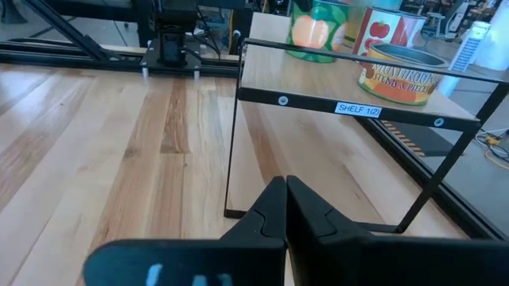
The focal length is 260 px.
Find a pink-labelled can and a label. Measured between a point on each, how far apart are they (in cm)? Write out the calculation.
Pink-labelled can: at (391, 26), depth ≈ 26.8 cm
Label: at (345, 108), depth ≈ 20.4 cm
Offset across the image ≈ 11.8 cm
Depth offset = 26.8 − 20.4 = 6.4 cm
Straight-line distance = √(offset across the image² + depth offset²) = √(11.8² + 6.4²) = 13.4 cm
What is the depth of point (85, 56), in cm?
54.1
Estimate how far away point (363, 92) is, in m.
0.23
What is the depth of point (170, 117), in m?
0.42
